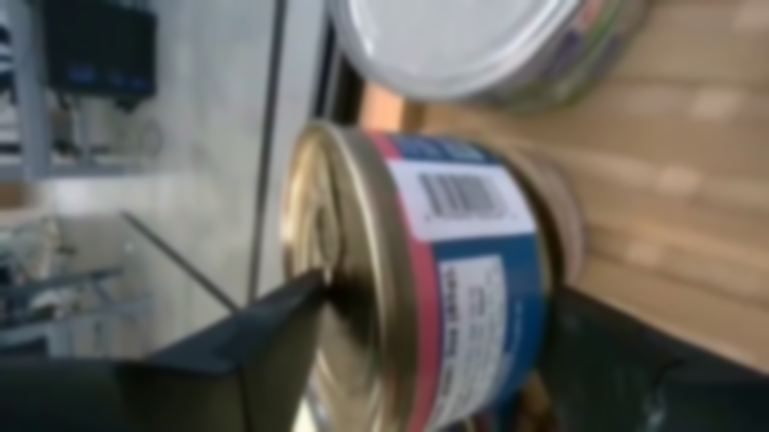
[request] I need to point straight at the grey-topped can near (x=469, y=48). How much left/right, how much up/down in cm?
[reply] right: 1.1 and up: 6.3
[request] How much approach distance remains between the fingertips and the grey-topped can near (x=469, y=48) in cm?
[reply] 1.3
